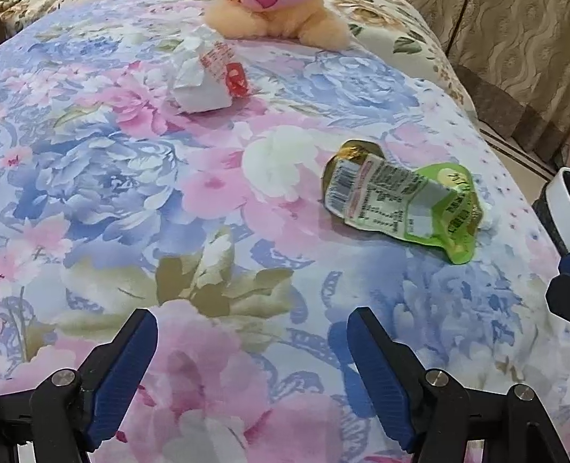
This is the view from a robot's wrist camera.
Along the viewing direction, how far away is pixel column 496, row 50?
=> Approximately 129.5 centimetres.
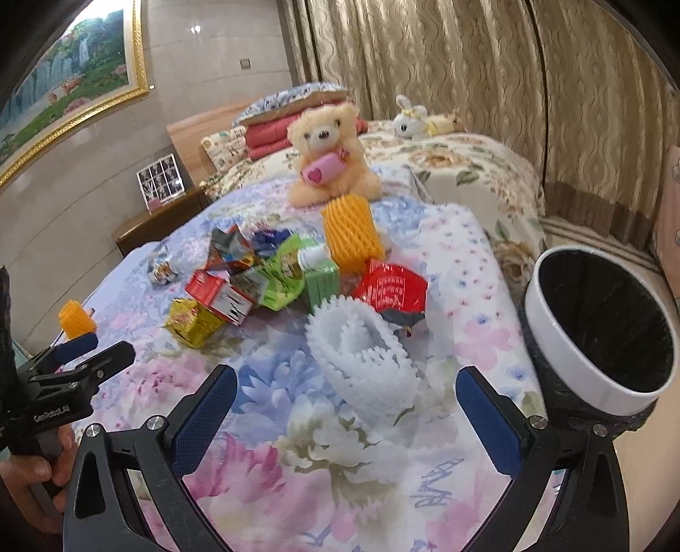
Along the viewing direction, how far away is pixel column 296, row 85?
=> Approximately 168.7 centimetres.
